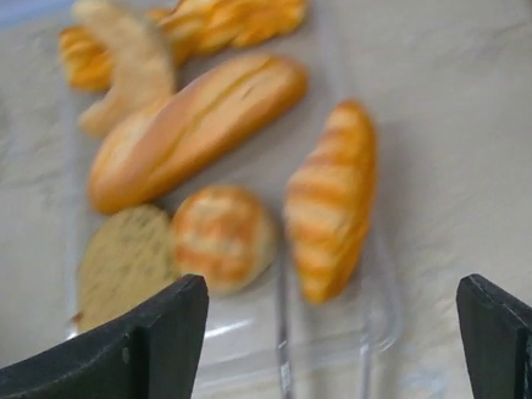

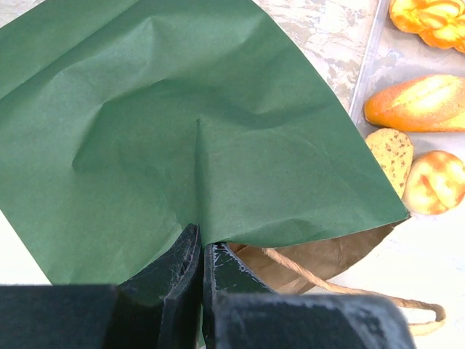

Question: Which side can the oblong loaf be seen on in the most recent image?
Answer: Right.

